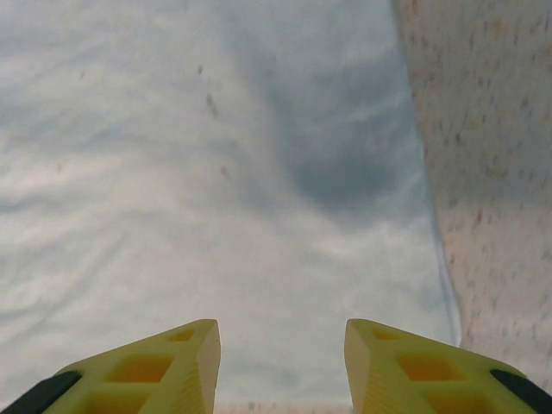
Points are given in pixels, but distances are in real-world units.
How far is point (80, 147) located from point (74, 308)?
84 mm

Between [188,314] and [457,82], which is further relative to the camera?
[188,314]

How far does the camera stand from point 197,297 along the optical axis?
0.542ft

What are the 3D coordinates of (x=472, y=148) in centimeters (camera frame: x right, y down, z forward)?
(8.1, -2.6, 13.9)

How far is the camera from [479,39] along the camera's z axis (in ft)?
0.437

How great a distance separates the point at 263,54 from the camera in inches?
5.75

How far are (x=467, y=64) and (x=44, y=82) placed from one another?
0.192 metres

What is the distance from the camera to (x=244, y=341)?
16.4 centimetres

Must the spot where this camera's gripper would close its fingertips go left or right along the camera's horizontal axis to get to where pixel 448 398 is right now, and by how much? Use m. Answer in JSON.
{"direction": "right", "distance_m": 0.029}

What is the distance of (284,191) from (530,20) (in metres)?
0.117

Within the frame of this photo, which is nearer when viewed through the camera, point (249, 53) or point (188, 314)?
point (249, 53)

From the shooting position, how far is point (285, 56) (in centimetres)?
14.5

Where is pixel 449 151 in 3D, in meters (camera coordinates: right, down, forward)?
(0.072, -0.025, 0.140)

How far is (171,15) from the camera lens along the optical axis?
0.150 m

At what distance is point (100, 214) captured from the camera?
16.6 cm

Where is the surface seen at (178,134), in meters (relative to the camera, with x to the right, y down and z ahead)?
(-0.046, -0.035, 0.156)

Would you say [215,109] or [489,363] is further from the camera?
[215,109]

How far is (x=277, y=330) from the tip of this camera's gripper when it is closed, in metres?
0.072

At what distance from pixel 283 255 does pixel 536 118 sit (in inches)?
4.67

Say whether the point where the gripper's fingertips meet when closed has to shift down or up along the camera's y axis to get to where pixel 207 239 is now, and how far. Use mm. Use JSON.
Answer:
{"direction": "up", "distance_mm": 21}

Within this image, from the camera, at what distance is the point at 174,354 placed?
0.071 metres

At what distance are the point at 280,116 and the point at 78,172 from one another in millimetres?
104

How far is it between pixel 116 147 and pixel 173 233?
0.162 ft

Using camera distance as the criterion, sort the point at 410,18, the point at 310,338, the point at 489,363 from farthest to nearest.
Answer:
the point at 310,338, the point at 410,18, the point at 489,363

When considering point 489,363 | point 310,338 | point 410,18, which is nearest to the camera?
point 489,363

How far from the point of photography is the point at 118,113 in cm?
15.9

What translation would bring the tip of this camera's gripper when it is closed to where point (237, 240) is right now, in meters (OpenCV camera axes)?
(-0.020, -0.021, 0.066)
